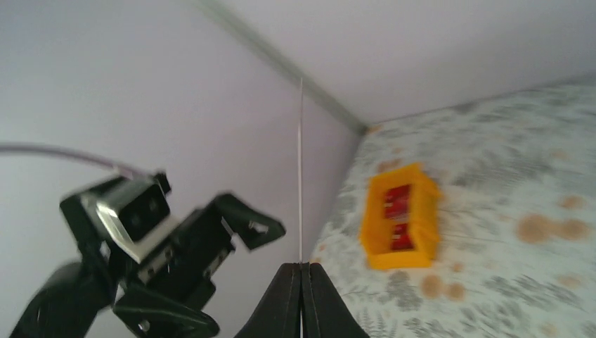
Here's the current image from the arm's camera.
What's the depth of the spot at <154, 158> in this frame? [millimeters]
around 649 mm
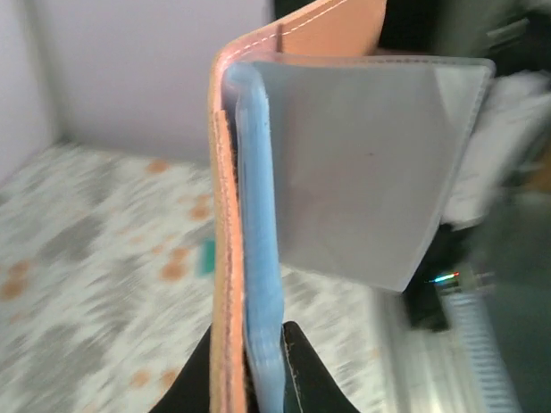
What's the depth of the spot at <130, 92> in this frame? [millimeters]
around 816 mm
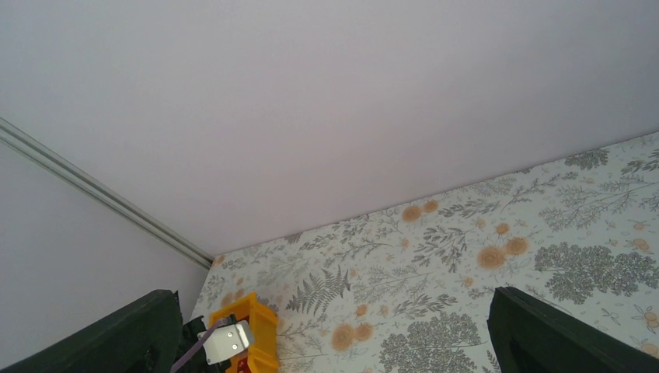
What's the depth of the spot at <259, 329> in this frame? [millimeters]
around 618 mm
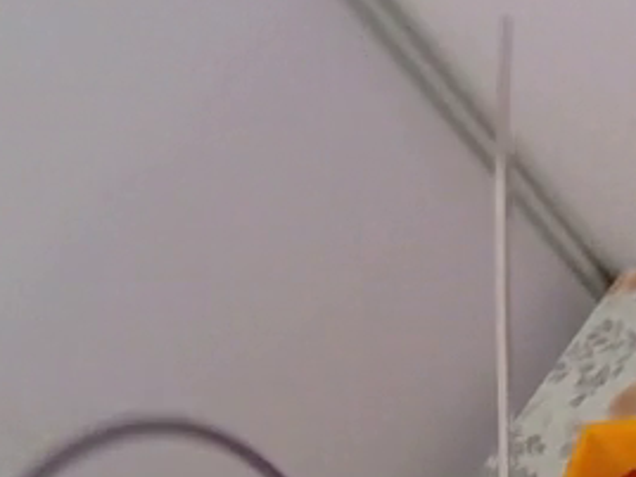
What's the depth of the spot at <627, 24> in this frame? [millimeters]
around 706 mm
